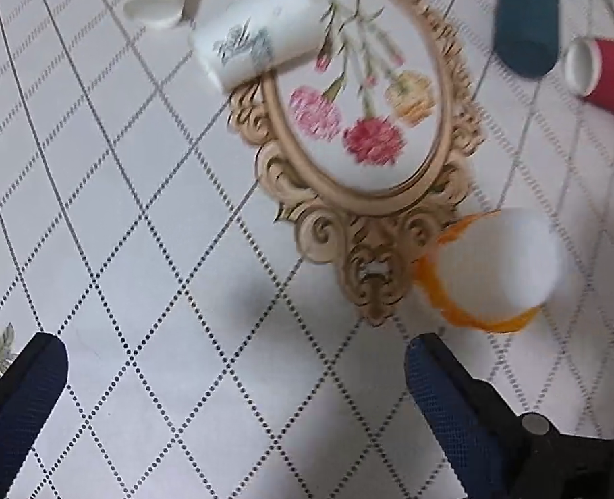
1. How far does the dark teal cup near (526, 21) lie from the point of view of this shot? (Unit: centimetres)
Roughly 29.4 cm
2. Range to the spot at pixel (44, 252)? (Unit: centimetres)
Roughly 27.2 cm
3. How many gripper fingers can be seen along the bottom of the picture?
Two fingers
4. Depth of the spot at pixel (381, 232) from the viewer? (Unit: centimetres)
Roughly 30.0 cm
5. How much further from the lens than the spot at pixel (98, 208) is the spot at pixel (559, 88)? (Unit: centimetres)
Roughly 6.5 cm
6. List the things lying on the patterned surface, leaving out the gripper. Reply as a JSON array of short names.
["white cup with a floral design", "dark teal cup", "red cup with a white inside", "white and orange cup", "small white object at the top left"]
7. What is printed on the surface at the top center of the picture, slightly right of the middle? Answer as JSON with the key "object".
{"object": "ornate oval frame with flowers inside"}
